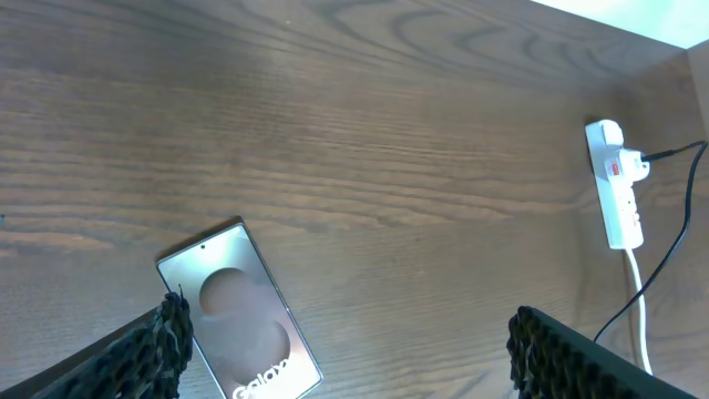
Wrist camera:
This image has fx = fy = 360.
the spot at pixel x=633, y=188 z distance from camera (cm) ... 62.3
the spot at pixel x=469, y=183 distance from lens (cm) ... 45.8
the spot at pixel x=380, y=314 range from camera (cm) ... 37.5
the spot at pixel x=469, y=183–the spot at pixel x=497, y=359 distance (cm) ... 21.7
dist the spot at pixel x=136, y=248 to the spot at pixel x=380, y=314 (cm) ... 23.4
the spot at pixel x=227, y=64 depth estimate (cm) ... 34.8
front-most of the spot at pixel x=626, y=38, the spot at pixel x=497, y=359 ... spot at pixel x=497, y=359
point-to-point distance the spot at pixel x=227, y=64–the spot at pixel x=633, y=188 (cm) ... 67.7
